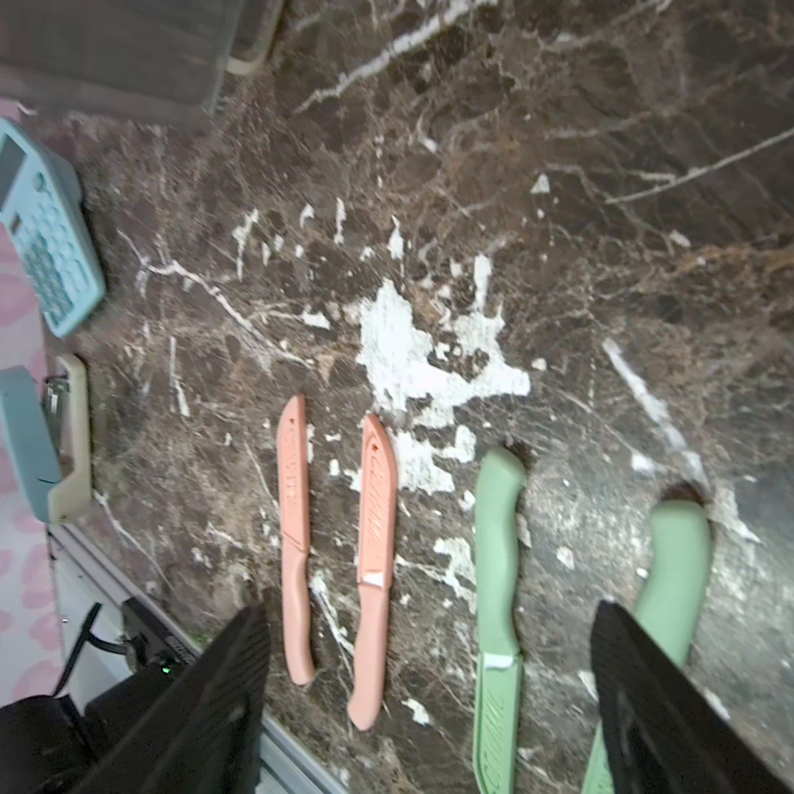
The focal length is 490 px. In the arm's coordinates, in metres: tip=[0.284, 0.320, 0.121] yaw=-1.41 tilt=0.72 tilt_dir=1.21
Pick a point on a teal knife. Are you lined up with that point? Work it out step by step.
Teal knife: pixel (503, 474)
Spot straight below the gripper: (609, 473)
Error right in the image ≈ -0.039 m
Error up in the image ≈ -0.007 m
Image right, in the arm's axes = (cos(yaw), sin(yaw)) = (cos(-1.41), sin(-1.41)) = (0.160, -0.987)
Image up, in the arm's axes = (-sin(yaw), cos(yaw)) = (0.987, 0.160)
Move = error right × image right + error up × image up = -0.039 × (0.160, -0.987) + (-0.007) × (0.987, 0.160) = (-0.013, 0.037) m
New position = tip + move = (0.284, 0.320) + (-0.013, 0.037) = (0.271, 0.357) m
Length of the move = √((-0.013)² + 0.037²) = 0.039 m
Lined up (within 0.02 m)? 0.039 ≥ 0.02, so no
